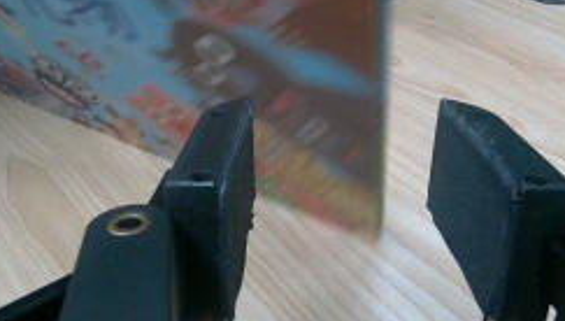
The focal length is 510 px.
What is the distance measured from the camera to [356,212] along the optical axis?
8.73 inches

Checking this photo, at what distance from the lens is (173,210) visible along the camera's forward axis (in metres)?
0.075

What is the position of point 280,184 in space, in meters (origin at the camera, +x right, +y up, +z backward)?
(-0.001, -0.011, -0.236)

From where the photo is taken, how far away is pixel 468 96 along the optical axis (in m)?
0.307

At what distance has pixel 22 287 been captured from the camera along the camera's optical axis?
232mm

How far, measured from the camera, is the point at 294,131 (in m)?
0.193

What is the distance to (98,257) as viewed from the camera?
65mm

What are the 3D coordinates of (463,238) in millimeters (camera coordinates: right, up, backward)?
(33, -14, -92)

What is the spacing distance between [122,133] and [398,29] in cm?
20.7

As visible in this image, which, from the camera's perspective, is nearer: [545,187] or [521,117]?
[545,187]

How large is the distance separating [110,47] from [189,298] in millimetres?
160

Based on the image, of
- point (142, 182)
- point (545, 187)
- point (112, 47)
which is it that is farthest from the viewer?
point (142, 182)

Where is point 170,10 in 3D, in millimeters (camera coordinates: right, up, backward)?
(-38, 51, -170)

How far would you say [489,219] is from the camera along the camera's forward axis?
8.1cm

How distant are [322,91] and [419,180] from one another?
0.393ft

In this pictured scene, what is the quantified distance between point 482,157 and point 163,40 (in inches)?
5.40

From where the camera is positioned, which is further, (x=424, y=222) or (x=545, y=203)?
(x=424, y=222)

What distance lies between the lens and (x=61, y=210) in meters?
0.261

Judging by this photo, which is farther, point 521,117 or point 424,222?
point 521,117

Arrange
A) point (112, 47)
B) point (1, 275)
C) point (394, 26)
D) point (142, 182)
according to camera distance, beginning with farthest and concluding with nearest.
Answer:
point (394, 26) > point (142, 182) > point (1, 275) > point (112, 47)

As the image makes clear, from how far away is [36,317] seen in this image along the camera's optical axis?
69mm

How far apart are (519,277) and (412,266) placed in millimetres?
158
